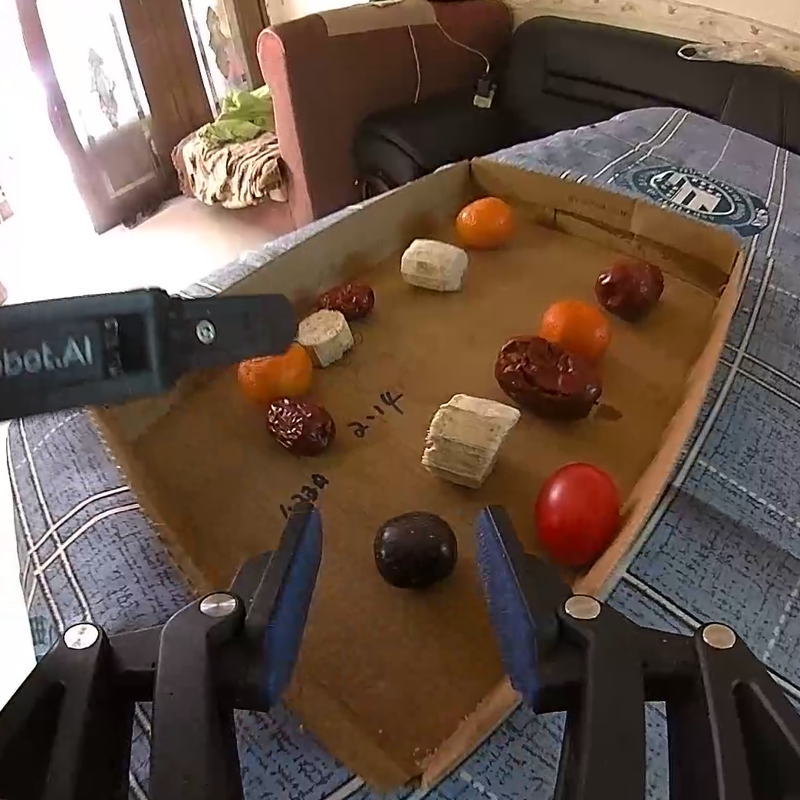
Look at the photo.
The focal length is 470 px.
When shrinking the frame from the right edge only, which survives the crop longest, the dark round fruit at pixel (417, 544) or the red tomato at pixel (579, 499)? the dark round fruit
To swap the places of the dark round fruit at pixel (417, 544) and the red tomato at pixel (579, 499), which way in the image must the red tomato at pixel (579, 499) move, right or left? left
